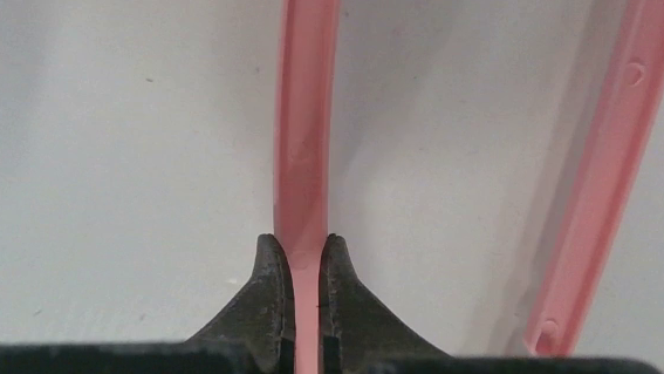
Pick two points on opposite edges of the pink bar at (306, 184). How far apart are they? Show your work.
Actual size ≈ 1.8 cm
Edge pixels: (274, 183), (327, 186)
Size in the image = sqrt((327 - 274)^2 + (186 - 183)^2) = 53 px
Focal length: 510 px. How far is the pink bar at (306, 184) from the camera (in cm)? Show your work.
Distance from the camera = focal length * actual size / size in the image = 510 * 1.8 / 53 = 17.3 cm
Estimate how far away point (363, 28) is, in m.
0.161
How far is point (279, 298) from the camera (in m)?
0.096
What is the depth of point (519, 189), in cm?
17.3
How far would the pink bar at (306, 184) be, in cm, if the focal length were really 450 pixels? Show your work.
Distance from the camera = focal length * actual size / size in the image = 450 * 1.8 / 53 = 15.3 cm
